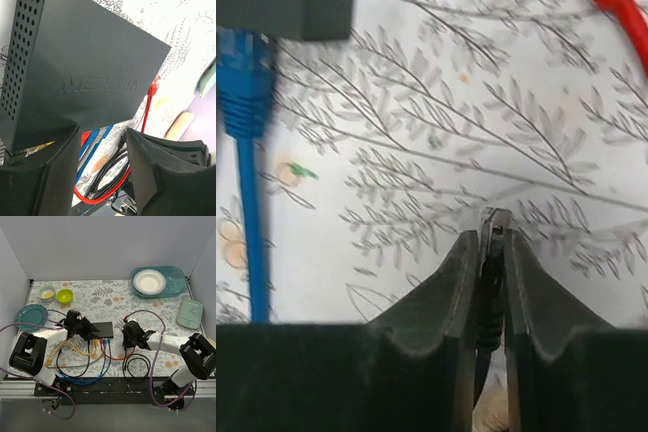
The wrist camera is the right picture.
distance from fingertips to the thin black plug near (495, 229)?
0.5 centimetres
